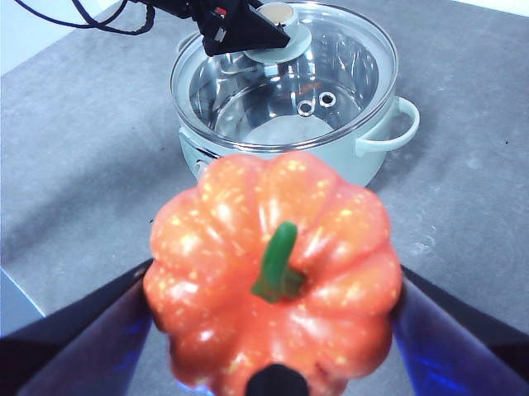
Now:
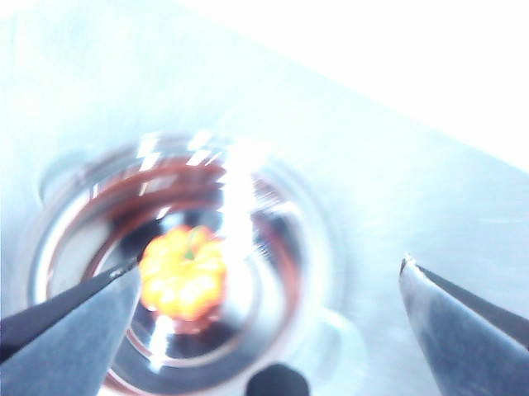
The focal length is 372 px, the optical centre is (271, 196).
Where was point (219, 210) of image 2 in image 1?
[305, 74]
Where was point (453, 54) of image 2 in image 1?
out of view
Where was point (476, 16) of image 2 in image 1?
out of view
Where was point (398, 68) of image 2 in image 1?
out of view
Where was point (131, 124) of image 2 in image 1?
hidden
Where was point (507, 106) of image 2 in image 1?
out of view
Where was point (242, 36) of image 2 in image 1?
out of view
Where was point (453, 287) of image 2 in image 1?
on the gripper
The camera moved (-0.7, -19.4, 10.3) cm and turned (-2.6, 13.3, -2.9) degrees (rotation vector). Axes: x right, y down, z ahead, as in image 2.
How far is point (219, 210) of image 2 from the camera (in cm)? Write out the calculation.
Match in image 1: (305, 74)
Lens distortion: small
With the camera's turn undone = (305, 74) rotated by (2.6, -13.3, 2.9) degrees = (225, 54)
Parallax in y = 54 - 210 = -156 px
Pixels from centre = 54 - 196 = -142 px
Depth = (focal length × move down - pixels from centre × move ahead) / parallax = (372 × (-19.4) - (-142) × 10.3) / (-156) = (-7216.8 - (-1462.6)) / (-156) = -5754.2 / (-156) = 36.9 cm
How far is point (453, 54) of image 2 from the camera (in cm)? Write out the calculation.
Match in image 1: out of view, so can't triangulate
Depth by eye ≈ 51.5 cm
